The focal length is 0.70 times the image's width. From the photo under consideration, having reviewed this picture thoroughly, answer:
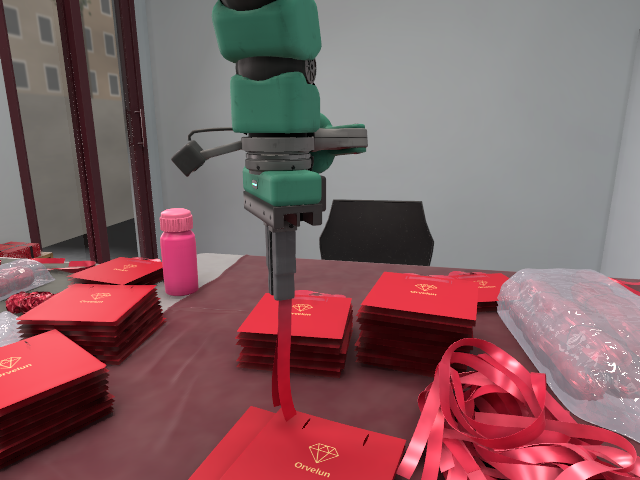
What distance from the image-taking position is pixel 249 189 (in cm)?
45.9

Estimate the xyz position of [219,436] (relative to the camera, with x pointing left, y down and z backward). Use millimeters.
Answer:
(113, 220, -506)

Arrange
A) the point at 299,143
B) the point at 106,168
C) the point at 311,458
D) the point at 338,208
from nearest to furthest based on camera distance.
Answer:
1. the point at 299,143
2. the point at 311,458
3. the point at 338,208
4. the point at 106,168

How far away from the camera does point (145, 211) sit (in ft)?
10.14

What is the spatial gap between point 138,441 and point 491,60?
2732mm

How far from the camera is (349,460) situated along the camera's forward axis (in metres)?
0.45

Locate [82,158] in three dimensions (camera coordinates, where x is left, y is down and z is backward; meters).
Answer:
(1.341, -0.460, -2.549)

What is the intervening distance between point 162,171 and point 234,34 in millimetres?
3048

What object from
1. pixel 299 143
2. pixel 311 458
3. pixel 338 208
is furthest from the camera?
pixel 338 208

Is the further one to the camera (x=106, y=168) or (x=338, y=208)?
(x=106, y=168)

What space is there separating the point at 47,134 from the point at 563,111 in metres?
4.46

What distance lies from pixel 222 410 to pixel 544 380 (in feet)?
1.21

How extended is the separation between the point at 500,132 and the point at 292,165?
8.515 feet

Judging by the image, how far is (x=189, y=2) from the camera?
2.89 meters

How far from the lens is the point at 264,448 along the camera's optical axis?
0.47 meters

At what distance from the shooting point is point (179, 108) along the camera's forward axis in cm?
307.5

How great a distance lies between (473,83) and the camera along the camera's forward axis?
265.8 cm

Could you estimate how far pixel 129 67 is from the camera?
111.85 inches

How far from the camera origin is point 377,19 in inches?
105.60

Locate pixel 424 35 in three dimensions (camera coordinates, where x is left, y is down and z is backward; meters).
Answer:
(-0.613, -1.200, -2.651)

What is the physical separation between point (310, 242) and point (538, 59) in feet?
5.77

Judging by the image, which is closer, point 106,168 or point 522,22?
point 522,22

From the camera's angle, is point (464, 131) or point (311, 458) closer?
point (311, 458)
